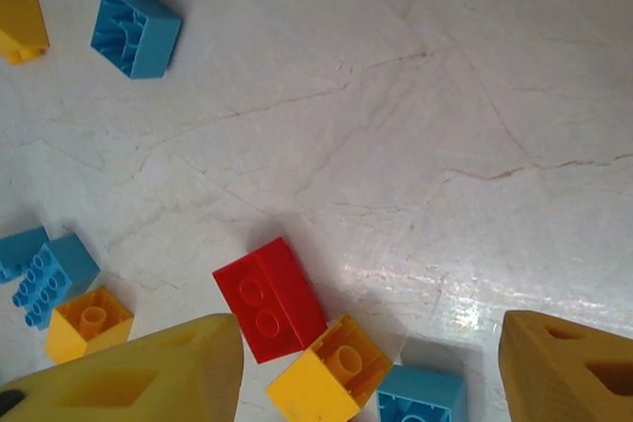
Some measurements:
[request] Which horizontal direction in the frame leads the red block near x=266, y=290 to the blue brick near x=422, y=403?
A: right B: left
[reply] A
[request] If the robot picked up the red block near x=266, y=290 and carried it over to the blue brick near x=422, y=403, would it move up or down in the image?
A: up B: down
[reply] B
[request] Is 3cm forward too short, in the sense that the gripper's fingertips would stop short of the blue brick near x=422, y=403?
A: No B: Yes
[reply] B
